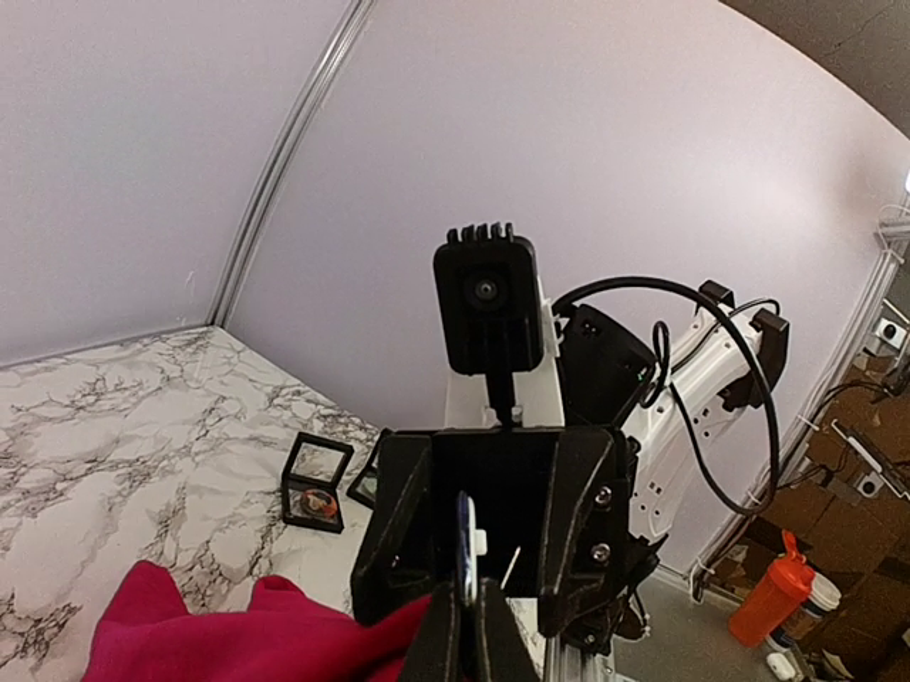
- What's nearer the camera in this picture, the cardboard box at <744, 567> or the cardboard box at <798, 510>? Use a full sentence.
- Depth-wise, of the cardboard box at <744, 567> and the cardboard box at <798, 510>, the nearer is the cardboard box at <744, 567>.
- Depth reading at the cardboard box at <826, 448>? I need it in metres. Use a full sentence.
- Looking through the camera, the cardboard box at <826, 448> is about 0.660 m away.
